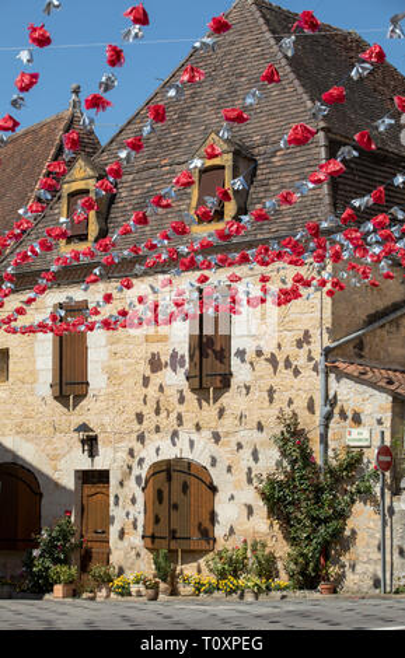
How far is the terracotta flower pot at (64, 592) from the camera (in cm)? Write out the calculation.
Edges: (52, 591), (74, 591)
Real span ≈ 37.6 cm
Span in the image = 74 - 52 = 22 px
Focal length ≈ 1160 px
Distance = focal length * real span / span in the image = 1160 * 37.6 / 22 = 1982.5 cm
